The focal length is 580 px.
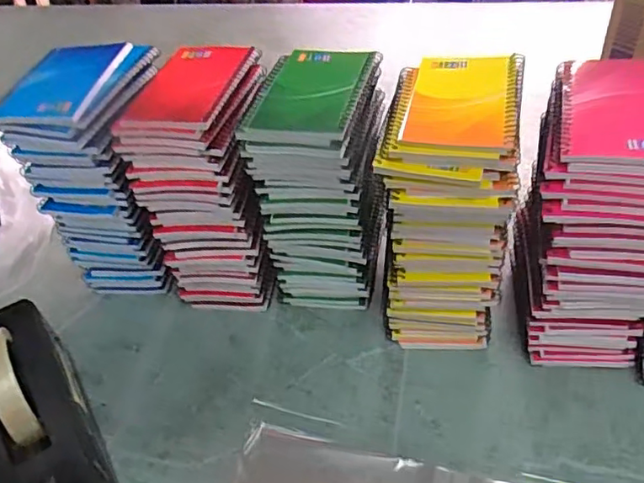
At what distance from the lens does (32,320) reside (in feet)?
1.75

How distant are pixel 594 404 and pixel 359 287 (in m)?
0.24

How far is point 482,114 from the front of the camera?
439 millimetres

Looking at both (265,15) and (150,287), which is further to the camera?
(265,15)

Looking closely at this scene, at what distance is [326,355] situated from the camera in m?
0.57

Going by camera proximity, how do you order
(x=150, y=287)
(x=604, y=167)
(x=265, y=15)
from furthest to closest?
(x=265, y=15)
(x=150, y=287)
(x=604, y=167)

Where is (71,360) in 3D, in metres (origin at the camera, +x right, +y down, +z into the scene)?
(-0.250, 0.119, 0.580)

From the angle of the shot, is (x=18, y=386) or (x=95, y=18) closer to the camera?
(x=18, y=386)

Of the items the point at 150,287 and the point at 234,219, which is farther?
the point at 150,287

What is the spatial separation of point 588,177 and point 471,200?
0.08 m

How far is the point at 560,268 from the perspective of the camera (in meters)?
0.45

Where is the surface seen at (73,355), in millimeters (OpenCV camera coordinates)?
(-254, 117, 594)

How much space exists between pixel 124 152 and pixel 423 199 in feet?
0.87

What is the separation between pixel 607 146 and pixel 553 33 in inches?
26.39

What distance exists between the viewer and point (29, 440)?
1.493 feet

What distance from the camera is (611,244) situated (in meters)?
0.42

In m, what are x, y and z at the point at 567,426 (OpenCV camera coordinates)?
(0.208, 0.156, 0.484)

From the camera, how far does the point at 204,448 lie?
51.0 centimetres

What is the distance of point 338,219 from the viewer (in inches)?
20.63

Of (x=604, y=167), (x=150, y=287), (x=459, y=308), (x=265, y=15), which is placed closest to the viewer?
(x=604, y=167)

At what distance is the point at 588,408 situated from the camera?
49.9cm

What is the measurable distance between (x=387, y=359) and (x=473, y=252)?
0.466 feet
